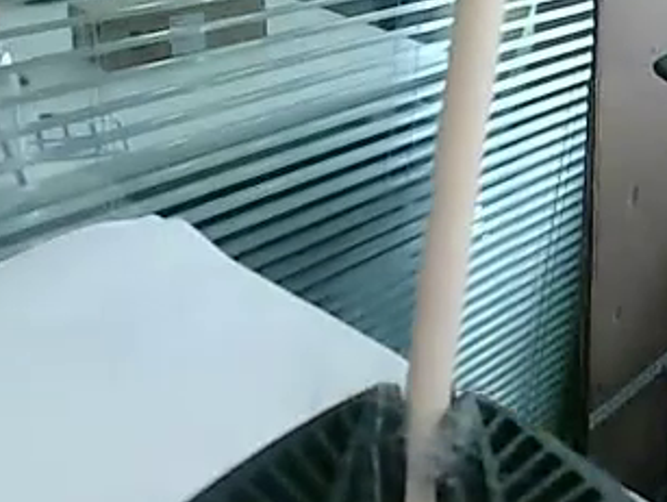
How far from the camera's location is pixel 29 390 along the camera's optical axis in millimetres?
627

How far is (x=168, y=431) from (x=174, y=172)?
31.0 centimetres

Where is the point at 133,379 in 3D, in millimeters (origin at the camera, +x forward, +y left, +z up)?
(633, 124, -80)

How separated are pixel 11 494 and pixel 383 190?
552 millimetres

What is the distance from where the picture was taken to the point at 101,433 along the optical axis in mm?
593

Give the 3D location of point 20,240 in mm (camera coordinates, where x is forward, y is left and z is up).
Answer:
(766, 232, 8)

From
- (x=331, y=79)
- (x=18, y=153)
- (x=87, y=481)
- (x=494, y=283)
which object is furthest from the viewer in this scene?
(x=494, y=283)

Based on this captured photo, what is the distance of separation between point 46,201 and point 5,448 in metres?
0.244

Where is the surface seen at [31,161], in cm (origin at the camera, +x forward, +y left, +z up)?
(75.7, 22.1, 6.6)

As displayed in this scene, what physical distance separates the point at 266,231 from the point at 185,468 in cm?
39.3

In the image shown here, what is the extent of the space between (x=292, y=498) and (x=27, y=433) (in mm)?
519

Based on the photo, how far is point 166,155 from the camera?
83.9 centimetres

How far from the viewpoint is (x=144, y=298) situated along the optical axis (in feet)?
2.323

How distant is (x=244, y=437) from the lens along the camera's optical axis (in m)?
0.587

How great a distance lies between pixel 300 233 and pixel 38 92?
11.83 inches

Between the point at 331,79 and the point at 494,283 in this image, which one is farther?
the point at 494,283

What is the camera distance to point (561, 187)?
3.970ft

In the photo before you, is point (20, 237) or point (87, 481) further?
point (20, 237)

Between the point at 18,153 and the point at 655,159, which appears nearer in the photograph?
the point at 18,153

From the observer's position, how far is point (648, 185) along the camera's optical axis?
1.075 m

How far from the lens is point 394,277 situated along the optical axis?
3.513 ft

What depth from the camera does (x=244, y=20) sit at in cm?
85.1

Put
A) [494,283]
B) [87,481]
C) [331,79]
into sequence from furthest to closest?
[494,283] > [331,79] > [87,481]
